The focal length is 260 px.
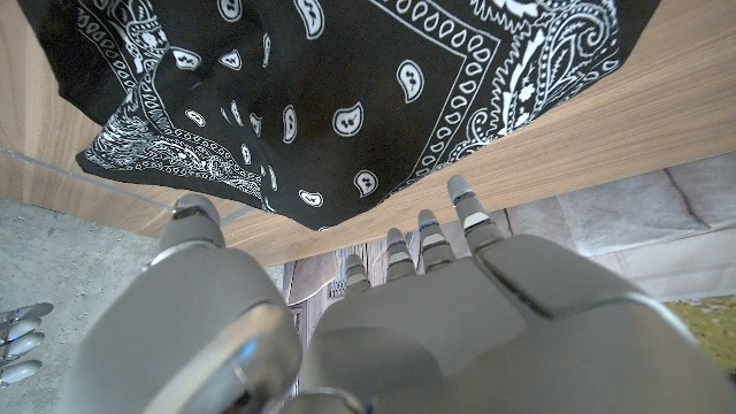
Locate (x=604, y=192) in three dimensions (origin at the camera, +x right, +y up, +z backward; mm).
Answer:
(337, 27, -356)

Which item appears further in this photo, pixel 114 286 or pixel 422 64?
pixel 114 286

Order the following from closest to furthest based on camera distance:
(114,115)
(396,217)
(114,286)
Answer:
(114,115), (396,217), (114,286)

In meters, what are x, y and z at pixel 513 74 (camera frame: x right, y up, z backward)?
(0.092, 0.078, -0.156)

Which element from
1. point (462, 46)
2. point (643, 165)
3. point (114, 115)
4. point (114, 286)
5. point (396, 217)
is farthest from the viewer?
point (114, 286)

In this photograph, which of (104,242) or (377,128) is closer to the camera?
(377,128)

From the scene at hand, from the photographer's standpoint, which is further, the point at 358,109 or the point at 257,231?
the point at 257,231

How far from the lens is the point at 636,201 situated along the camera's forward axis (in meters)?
0.330

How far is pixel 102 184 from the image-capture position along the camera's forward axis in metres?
0.418

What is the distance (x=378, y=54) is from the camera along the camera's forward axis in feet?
0.500

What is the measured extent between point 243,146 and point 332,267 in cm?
44.0

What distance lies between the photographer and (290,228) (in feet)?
1.787

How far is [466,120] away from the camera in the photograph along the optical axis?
0.166 metres

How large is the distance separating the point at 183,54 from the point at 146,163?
251 millimetres

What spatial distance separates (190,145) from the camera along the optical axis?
31.8cm

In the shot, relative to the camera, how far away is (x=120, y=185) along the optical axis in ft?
1.378

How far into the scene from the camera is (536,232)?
0.391 metres

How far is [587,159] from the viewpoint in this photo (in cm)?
31.2

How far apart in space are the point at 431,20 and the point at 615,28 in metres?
0.111

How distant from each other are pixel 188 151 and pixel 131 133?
7.4cm

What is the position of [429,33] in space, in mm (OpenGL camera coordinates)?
(39, 96, -148)

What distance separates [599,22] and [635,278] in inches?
11.81

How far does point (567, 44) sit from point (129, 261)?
2.674 ft
